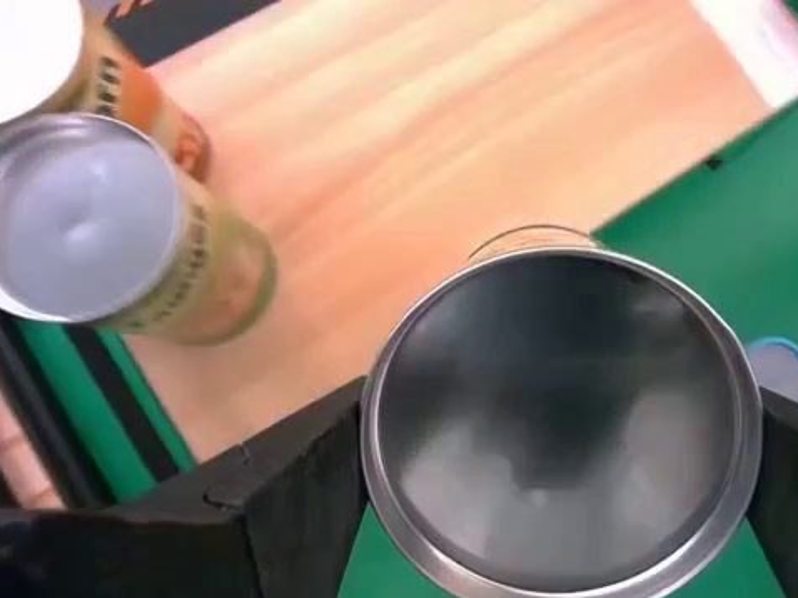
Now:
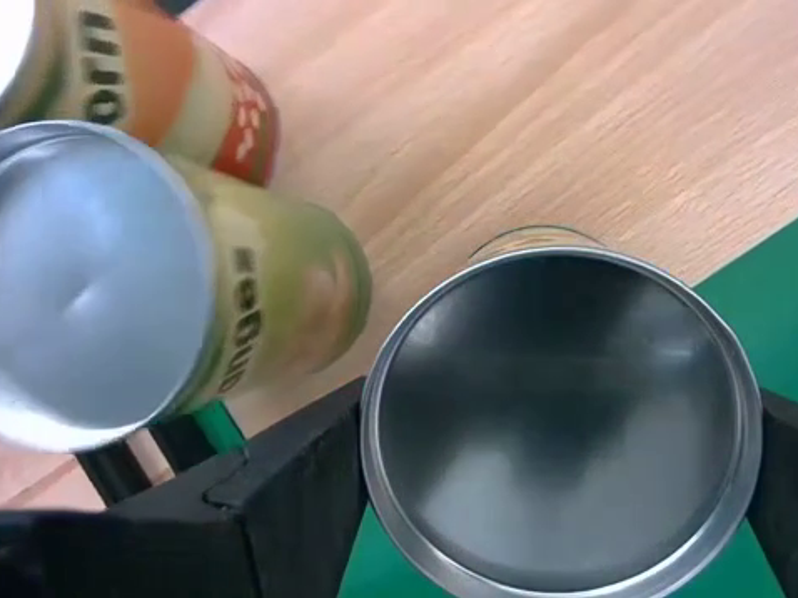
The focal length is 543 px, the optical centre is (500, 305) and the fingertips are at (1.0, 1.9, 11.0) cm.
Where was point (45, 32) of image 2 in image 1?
[83, 62]
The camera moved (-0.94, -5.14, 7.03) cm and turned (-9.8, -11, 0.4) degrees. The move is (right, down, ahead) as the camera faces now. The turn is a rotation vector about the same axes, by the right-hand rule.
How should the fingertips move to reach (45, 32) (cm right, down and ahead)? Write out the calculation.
In image 1: (83, 62)
Lens distortion: small
With the camera's turn undone = (83, 62) rotated by (9.8, 11, -0.4) degrees = (199, -18)
Shift in x = 199 - 45 = 154 px
Pixels from centre = 199 - 500 = -301 px
Depth = (focal length * move right - pixels from centre * move ahead) / shift = (543 * (-0.94) - (-301) * 7.03) / 154 = (-510.42 - (-2116.03)) / 154 = 1605.61 / 154 = 10.4 cm
Right of the camera = (x - centre x) * depth / focal length = (45 - 500) * 10.4 / 543 = -8.7 cm
Down from the camera = (y - centre y) * depth / focal length = (32 - 305) * 10.4 / 543 = -5.2 cm
From the fingertips = (right, down, depth) - fingertips = (-8.7, -5.2, 10.4) - (1.0, 1.9, 11.0) = (-9.7, -7.1, -0.6) cm
If I closed now, would that point be between the fingertips? no
